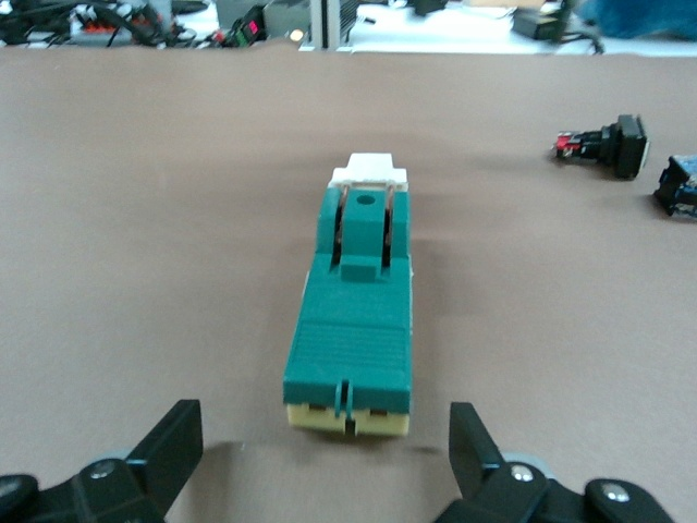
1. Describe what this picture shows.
A teal part with a white end and a pale yellow end lies on a brownish surface between two black gripper fingers, with small dark components off to the right and cables and other equipment in the background.
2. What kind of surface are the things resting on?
They are resting on a plain, flat, brownish-beige surface like a tabletop.
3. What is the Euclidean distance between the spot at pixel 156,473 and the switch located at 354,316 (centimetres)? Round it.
8
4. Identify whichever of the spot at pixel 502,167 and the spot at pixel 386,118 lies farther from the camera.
spot at pixel 386,118
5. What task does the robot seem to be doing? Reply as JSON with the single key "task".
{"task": "reaching toward a teal part, probably to pick it up"}
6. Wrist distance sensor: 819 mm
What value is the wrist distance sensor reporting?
819 mm
